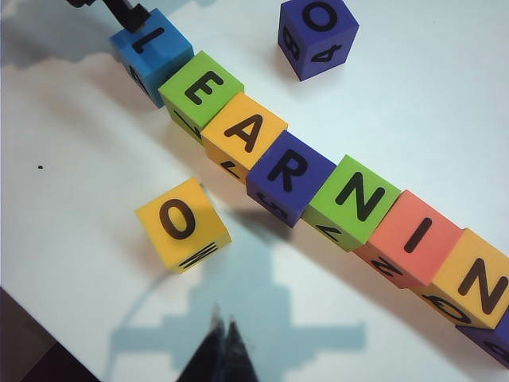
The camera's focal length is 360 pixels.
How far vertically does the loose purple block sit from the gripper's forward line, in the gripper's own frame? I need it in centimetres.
3.4 cm up
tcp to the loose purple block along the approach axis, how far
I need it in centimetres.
Around 26.2 cm
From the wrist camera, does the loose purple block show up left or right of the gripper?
Right
